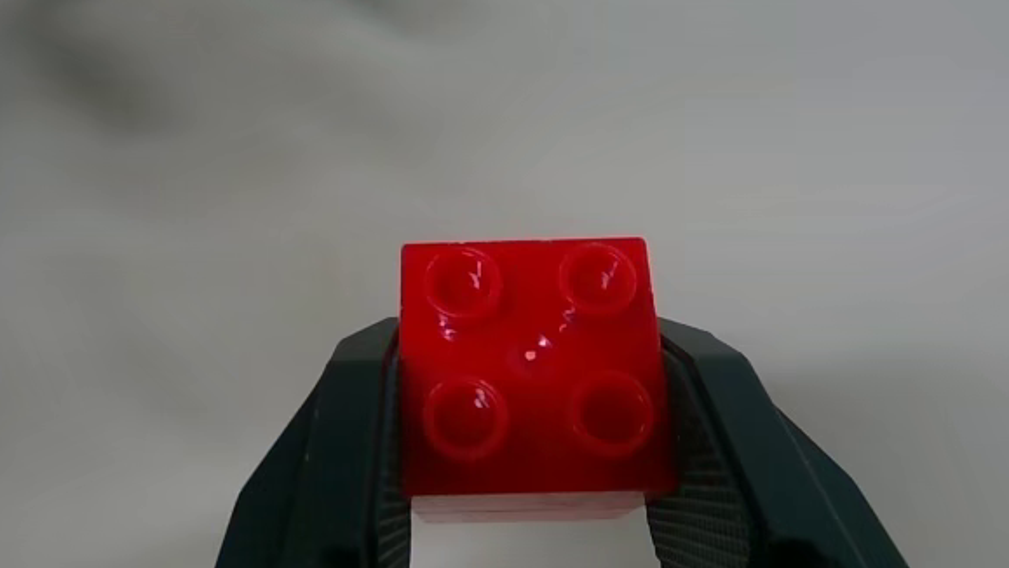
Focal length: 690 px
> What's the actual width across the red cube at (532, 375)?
roughly 1.2in
